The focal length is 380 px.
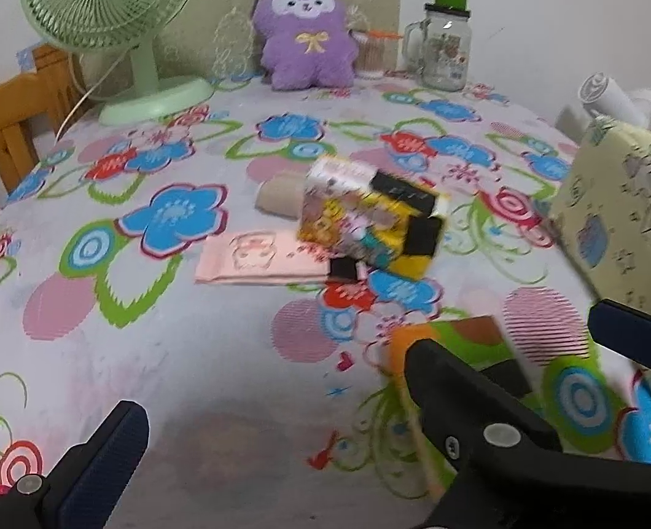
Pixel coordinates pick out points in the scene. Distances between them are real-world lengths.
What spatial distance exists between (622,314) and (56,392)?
25.8 centimetres

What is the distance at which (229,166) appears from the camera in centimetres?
31.1

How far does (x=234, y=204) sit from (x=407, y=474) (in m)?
0.209

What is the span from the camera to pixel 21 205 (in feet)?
0.926

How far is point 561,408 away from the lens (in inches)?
5.76

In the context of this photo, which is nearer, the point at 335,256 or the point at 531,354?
the point at 531,354

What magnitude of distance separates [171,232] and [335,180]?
12.5 centimetres

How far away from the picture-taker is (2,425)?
0.412ft

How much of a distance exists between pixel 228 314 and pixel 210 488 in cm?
8.9

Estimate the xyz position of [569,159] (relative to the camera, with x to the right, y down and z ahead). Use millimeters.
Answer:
(290, -130, 371)

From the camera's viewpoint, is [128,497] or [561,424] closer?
[128,497]

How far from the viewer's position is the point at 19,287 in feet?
0.653

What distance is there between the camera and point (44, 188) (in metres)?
0.306

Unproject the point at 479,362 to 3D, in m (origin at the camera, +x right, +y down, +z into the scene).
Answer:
(0.063, 0.038, 0.140)

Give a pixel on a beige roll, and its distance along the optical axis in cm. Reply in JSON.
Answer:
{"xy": [277, 196], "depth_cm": 24.5}

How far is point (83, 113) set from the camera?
0.513 m

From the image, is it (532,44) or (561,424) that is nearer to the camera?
(561,424)

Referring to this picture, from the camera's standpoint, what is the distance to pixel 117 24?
0.314 meters
